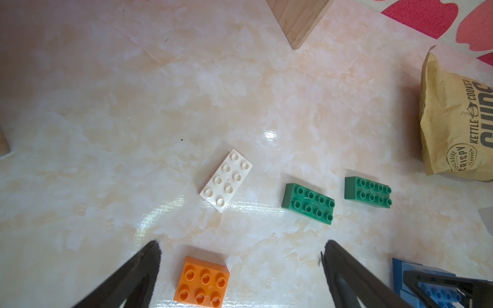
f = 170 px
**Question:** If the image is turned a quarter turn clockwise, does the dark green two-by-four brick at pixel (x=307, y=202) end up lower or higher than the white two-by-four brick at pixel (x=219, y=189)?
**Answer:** Lower.

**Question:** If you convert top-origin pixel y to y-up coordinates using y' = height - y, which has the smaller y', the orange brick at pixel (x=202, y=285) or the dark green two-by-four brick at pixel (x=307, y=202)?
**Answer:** The orange brick.

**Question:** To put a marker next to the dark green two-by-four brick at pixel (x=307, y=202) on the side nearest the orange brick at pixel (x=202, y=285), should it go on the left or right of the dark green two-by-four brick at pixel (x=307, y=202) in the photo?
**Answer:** Left.

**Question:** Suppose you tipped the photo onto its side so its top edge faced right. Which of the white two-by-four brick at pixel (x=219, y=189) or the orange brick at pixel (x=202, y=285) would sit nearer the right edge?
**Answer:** The white two-by-four brick.

